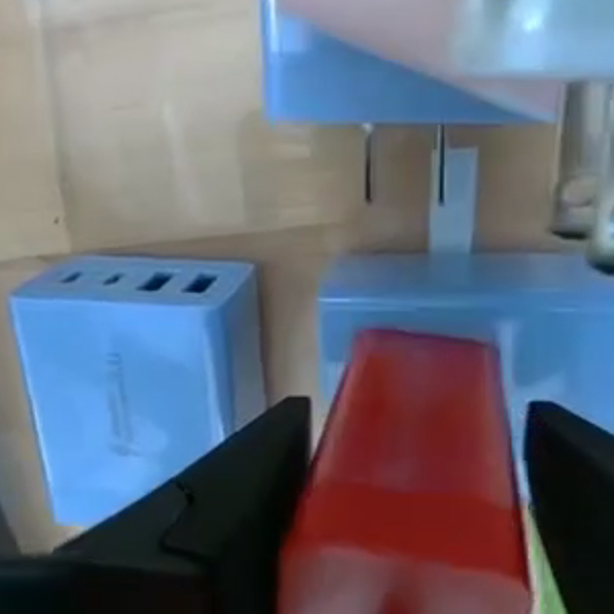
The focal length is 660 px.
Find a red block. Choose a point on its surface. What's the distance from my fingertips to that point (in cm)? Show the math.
Where the fingertips would meet: at (415, 427), depth: about 11.0 cm
Red block: at (404, 578), depth: about 7.2 cm
Ahead = object depth - fingertip depth = 7.2 - 11.0 = -3.8 cm
Right of the fingertips: about -0.5 cm
Down from the fingertips: about 1.0 cm
Distance = sqrt(ahead^2 + right^2 + down^2) = sqrt((-3.8)^2 + (-0.5)^2 + 1.0^2) = 4.0 cm
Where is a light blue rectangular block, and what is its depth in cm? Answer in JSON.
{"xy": [136, 326], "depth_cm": 12.8}
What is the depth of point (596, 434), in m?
0.09
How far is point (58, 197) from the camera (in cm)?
15.3
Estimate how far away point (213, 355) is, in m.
0.13
